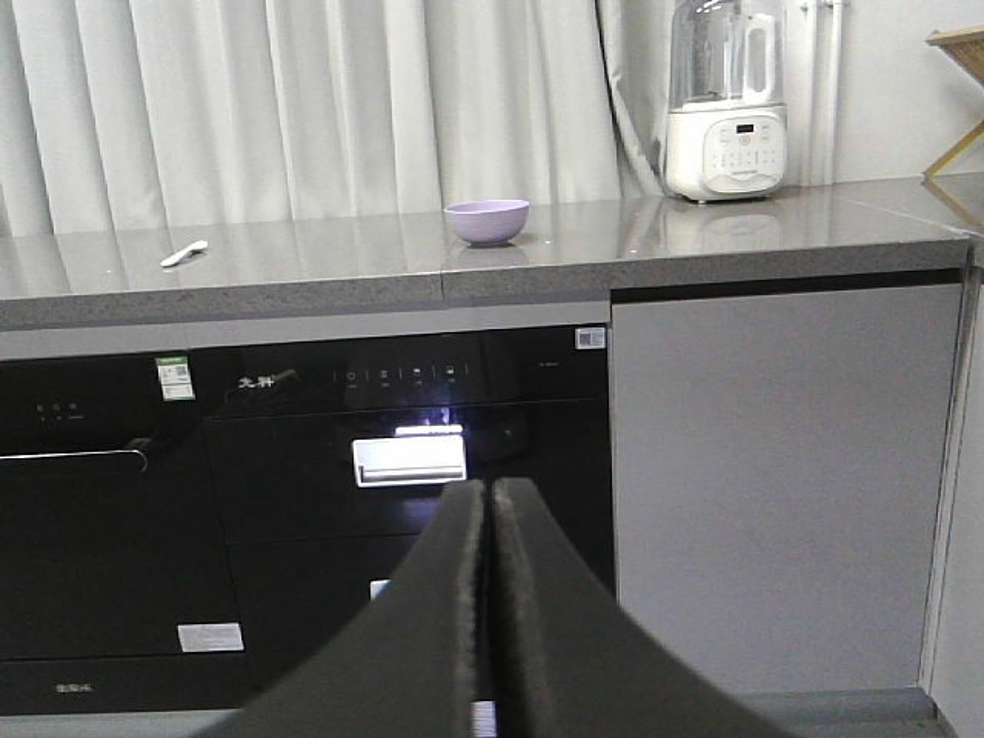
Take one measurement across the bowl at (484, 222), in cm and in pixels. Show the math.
True size ~ 11.4 cm
Edge pixels: (449, 222), (525, 222)
Apparent size = 525 - 449 = 76 px
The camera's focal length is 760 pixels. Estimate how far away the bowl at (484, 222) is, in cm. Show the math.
Distance from the camera = focal length * true size / apparent size = 760 * 11.4 / 76 = 114.0 cm
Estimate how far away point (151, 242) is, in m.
1.478
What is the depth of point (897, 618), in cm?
118.6
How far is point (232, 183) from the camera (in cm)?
164.7
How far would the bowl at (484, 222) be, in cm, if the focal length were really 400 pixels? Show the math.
Distance from the camera = focal length * true size / apparent size = 400 * 11.4 / 76 = 60.0 cm
